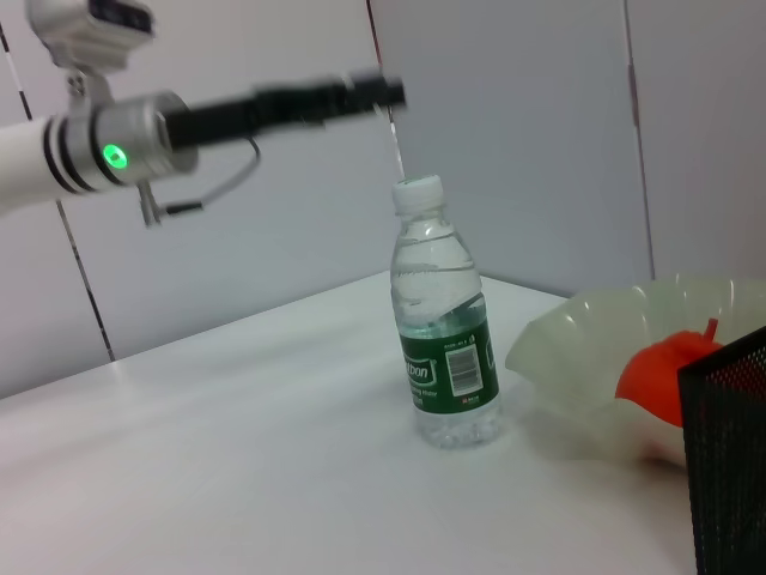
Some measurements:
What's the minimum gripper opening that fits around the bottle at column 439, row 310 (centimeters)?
Something like 5.7 cm.
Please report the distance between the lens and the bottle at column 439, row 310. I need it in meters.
It's 0.450 m away.
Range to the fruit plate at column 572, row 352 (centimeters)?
It's about 51.2 cm away.
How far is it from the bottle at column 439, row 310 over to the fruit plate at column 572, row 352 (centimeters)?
Straight line: 12.0 cm.
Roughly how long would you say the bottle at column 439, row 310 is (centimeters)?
I'd say 17.5 cm.
